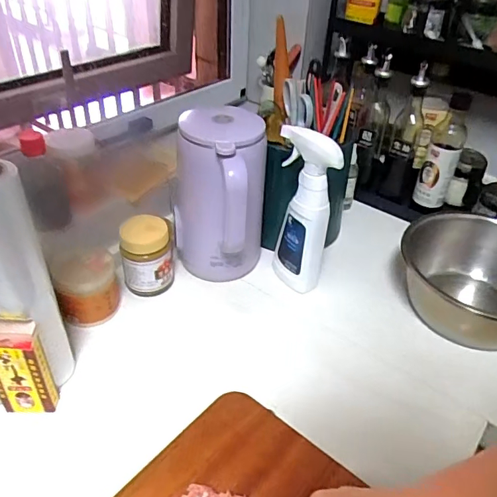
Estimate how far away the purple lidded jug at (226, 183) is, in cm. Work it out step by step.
Edges: (224, 105), (217, 281)
Physical size ~ 27.2 cm
Size in the image = sqrt((224 - 217)**2 + (281 - 105)**2) = 176 px
Focal length ~ 470 px
Depth = focal length * physical size / size in the image = 470 * 27.2 / 176 = 72.6 cm
